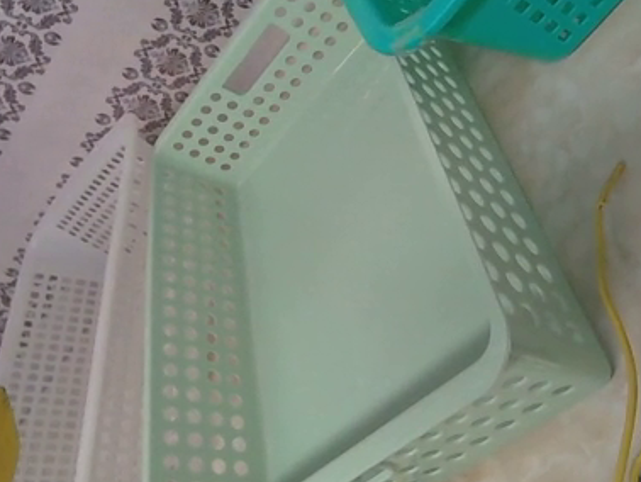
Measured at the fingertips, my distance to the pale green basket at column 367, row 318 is 303 millimetres.
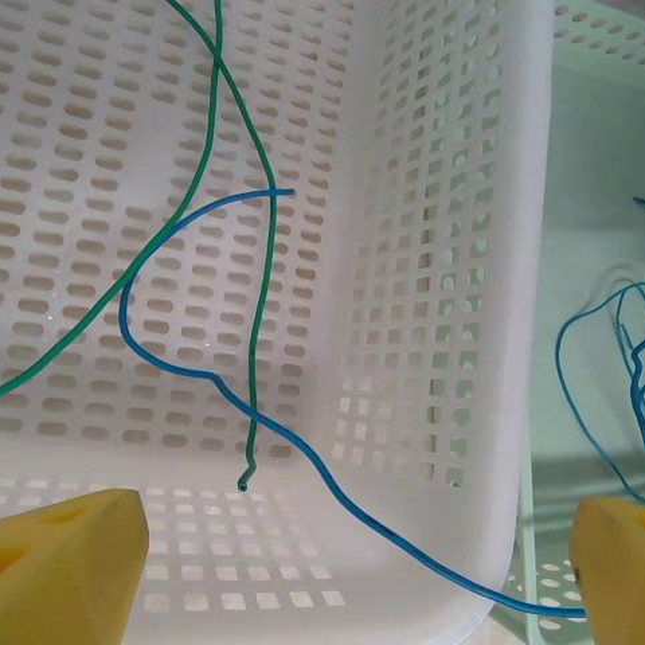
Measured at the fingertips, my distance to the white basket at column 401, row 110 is 208 millimetres.
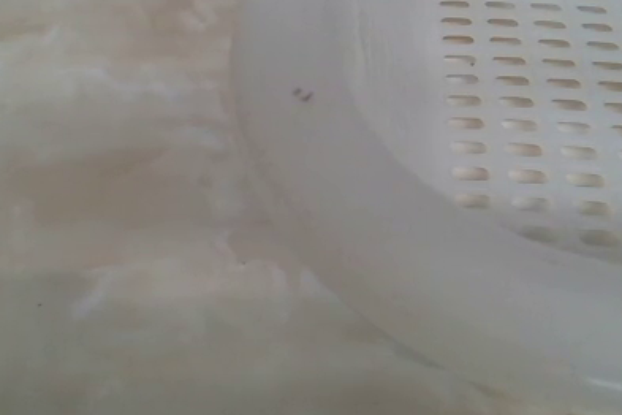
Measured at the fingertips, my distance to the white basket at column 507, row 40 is 167 millimetres.
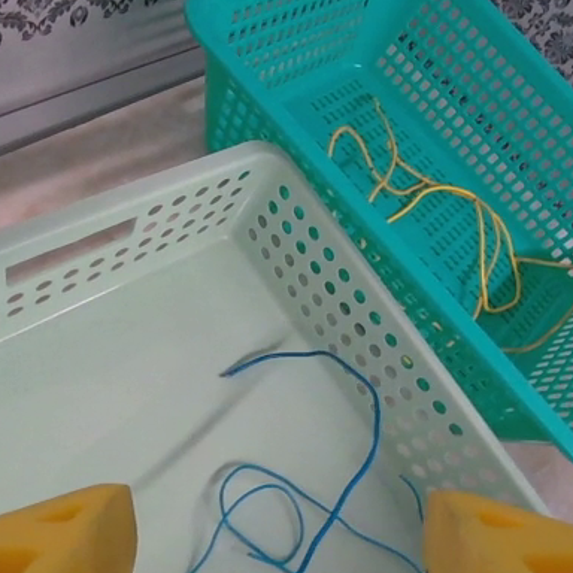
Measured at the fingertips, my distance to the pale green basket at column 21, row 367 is 248 millimetres.
